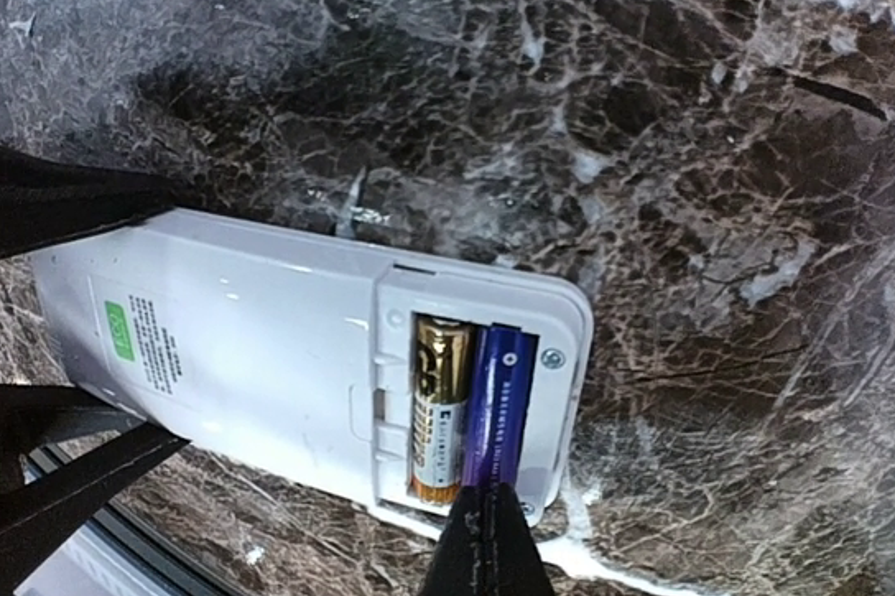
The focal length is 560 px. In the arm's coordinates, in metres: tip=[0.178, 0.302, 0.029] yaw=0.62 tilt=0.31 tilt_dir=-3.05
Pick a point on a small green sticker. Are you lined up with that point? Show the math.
Small green sticker: at (115, 316)
Spot straight below the gripper: (510, 443)
Gap right in the picture ≈ -0.086 m
Gap up in the picture ≈ 0.026 m
Picture right, in the arm's axes = (cos(yaw), sin(yaw)) = (cos(0.62), sin(0.62)) = (0.814, 0.581)
Picture up, in the arm's axes = (-sin(yaw), cos(yaw)) = (-0.581, 0.814)
Move = gap right · picture right + gap up · picture up = -0.086 · (0.814, 0.581) + 0.026 · (-0.581, 0.814) = (-0.085, -0.029) m
Target = tip + move = (0.178, 0.302) + (-0.085, -0.029) = (0.093, 0.273) m
Distance to move = √((-0.085)² + (-0.029)²) = 0.090 m
Lined up (within 0.02 m)? 0.090 ≥ 0.02, so no
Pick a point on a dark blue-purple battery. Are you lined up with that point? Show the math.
Dark blue-purple battery: at (504, 371)
Spot straight below the gripper: (510, 443)
Gap right in the picture ≈ 0.002 m
Gap up in the picture ≈ 0.027 m
Picture right, in the arm's axes = (cos(yaw), sin(yaw)) = (cos(0.62), sin(0.62)) = (0.814, 0.581)
Picture up, in the arm's axes = (-sin(yaw), cos(yaw)) = (-0.581, 0.814)
Move = gap right · picture right + gap up · picture up = 0.002 · (0.814, 0.581) + 0.027 · (-0.581, 0.814) = (-0.014, 0.023) m
Target = tip + move = (0.178, 0.302) + (-0.014, 0.023) = (0.164, 0.325) m
Distance to move = √((-0.014)² + 0.023²) = 0.027 m
Lined up (within 0.02 m)? 0.027 ≥ 0.02, so no
